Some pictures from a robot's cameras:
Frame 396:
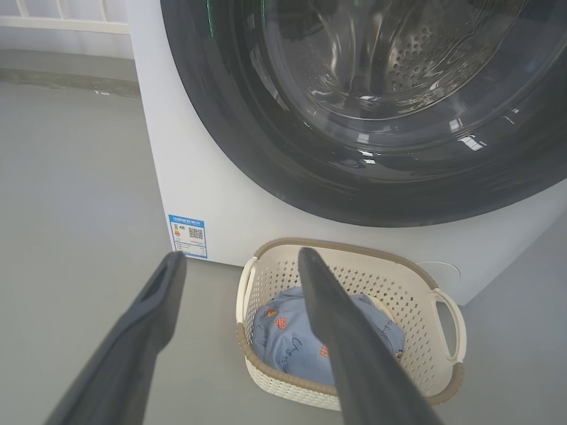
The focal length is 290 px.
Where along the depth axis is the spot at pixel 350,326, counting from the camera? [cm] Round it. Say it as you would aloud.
eight centimetres
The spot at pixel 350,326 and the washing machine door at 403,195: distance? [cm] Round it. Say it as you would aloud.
thirty-three centimetres
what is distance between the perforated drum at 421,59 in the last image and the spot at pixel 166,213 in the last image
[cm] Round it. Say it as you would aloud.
forty-two centimetres
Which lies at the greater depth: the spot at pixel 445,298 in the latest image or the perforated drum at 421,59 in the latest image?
the spot at pixel 445,298 in the latest image
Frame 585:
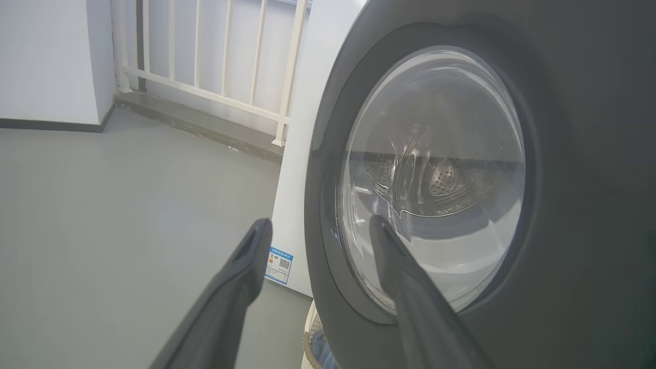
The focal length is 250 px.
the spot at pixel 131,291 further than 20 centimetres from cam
yes
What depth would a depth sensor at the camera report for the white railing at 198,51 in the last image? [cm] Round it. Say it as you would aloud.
one hundred twenty-eight centimetres
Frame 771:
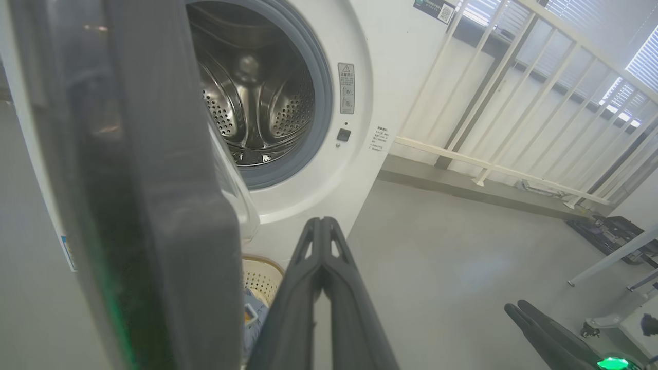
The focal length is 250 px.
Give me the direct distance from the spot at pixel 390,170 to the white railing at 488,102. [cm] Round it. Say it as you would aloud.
sixty-seven centimetres
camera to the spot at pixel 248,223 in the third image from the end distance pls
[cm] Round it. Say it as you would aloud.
forty-eight centimetres
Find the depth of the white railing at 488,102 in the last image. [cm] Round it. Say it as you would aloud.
one hundred forty centimetres
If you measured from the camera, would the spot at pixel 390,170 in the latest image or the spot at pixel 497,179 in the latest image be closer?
the spot at pixel 390,170 in the latest image
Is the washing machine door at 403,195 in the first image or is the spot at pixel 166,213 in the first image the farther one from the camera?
the spot at pixel 166,213 in the first image
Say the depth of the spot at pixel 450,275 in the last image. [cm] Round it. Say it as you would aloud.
ninety-two centimetres
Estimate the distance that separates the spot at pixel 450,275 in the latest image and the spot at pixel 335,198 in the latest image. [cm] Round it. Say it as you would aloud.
sixty-seven centimetres
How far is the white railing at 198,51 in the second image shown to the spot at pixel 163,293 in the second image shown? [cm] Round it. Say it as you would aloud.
one hundred nineteen centimetres
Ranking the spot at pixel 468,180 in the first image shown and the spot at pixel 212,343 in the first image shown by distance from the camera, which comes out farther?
the spot at pixel 212,343 in the first image shown
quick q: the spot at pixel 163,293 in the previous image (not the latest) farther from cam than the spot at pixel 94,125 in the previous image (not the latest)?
no
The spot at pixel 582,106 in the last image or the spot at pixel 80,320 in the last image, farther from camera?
the spot at pixel 582,106 in the last image
